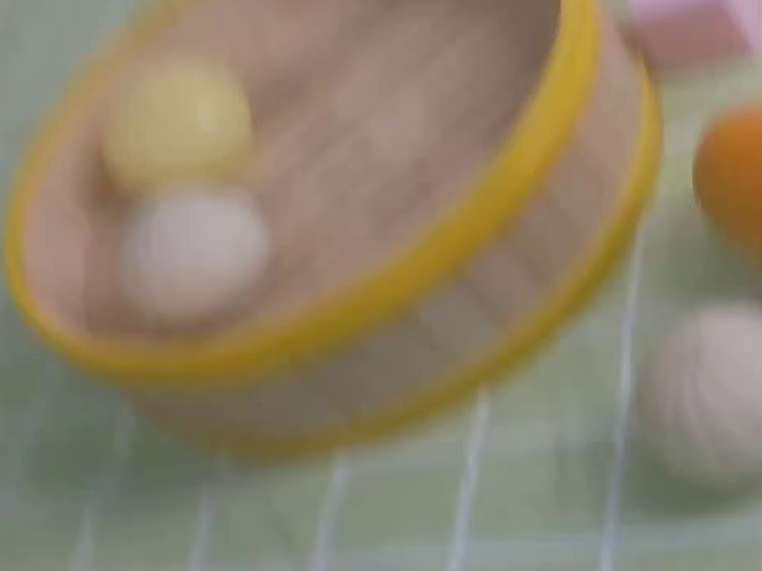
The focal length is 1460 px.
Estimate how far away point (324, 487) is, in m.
0.514
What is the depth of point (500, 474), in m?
0.477
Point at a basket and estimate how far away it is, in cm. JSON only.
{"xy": [423, 135], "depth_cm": 56.3}
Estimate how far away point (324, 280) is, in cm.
54.0
